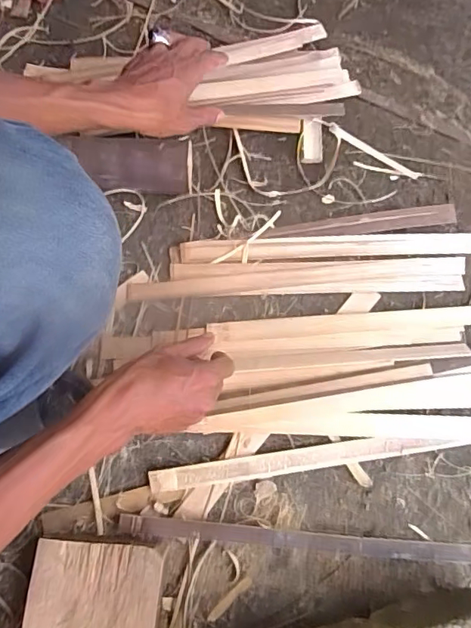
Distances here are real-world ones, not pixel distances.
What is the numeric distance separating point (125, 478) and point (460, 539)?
354 millimetres

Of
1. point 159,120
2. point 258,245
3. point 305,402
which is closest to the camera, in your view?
point 159,120

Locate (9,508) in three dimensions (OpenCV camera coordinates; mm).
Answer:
(-155, 134, 357)

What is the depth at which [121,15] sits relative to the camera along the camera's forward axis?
2.307 feet

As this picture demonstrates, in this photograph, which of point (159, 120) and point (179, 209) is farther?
point (179, 209)

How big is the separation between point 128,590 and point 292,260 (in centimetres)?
38.2

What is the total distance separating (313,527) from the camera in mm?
541

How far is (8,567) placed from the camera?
532 millimetres

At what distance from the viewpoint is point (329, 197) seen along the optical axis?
0.630m

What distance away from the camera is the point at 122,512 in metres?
0.537

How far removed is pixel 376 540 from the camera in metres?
0.528

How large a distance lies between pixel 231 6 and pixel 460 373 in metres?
0.562

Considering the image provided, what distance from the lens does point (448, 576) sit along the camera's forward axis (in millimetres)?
528

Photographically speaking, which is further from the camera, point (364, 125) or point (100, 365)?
point (364, 125)

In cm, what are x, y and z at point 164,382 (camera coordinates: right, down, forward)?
(-6.2, 6.0, 45.3)

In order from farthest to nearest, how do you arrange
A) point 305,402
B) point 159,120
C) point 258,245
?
point 258,245
point 305,402
point 159,120

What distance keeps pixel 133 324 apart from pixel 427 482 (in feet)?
1.194

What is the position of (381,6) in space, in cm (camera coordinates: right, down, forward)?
(19.9, -42.0, 70.7)

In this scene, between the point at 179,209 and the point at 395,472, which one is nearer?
the point at 395,472

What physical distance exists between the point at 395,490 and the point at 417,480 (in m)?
0.026

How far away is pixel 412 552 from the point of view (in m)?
0.528

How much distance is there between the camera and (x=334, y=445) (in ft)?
1.839

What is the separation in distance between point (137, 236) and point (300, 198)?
7.97 inches
